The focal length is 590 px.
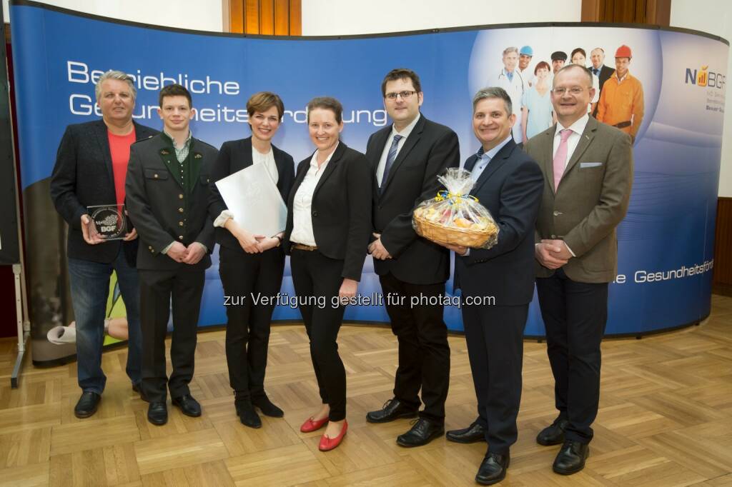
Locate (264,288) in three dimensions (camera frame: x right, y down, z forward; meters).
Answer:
(-0.54, 0.24, 3.12)

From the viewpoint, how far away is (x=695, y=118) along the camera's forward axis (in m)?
5.01

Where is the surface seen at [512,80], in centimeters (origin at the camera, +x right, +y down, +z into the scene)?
(118, -132, 473)

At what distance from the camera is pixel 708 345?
4.95m

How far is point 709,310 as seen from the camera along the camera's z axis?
5793 mm

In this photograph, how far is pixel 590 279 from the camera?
2.68 meters

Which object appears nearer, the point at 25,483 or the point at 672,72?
the point at 25,483

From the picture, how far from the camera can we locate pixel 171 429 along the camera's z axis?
3232 millimetres

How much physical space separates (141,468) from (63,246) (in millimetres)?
2068

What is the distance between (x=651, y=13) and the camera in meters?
7.12

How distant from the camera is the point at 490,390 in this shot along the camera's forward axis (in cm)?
267

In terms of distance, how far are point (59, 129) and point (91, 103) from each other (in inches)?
12.3

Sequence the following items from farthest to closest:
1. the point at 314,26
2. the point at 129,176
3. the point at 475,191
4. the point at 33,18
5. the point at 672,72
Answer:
1. the point at 314,26
2. the point at 672,72
3. the point at 33,18
4. the point at 129,176
5. the point at 475,191

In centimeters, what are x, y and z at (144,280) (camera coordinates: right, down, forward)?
(-124, 21, 327)

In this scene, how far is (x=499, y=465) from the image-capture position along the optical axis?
2678mm

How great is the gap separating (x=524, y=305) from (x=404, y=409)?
1.14 m

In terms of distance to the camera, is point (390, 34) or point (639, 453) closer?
point (639, 453)

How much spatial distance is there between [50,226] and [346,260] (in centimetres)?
256

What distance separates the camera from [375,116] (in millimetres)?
5230

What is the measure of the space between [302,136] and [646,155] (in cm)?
293

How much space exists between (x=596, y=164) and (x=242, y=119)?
3360 mm

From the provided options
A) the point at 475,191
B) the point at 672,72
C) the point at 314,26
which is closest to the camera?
the point at 475,191

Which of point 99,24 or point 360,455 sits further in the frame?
point 99,24
